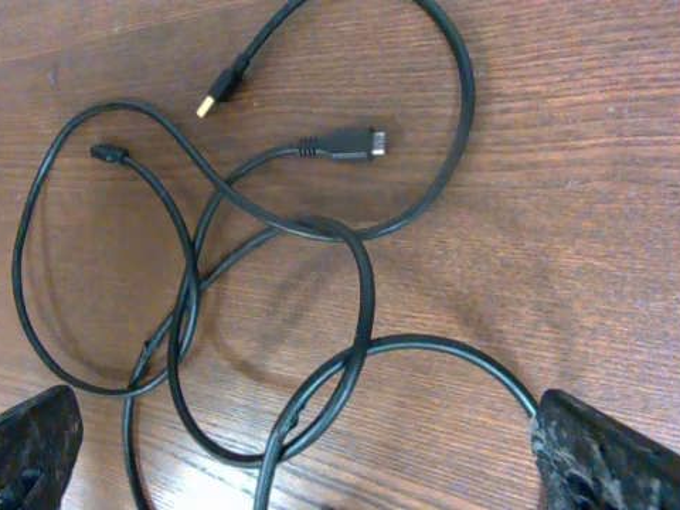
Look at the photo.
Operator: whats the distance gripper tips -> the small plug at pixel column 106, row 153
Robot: About 25.6 cm
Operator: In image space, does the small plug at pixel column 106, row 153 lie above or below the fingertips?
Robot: Above
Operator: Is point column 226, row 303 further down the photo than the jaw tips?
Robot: No
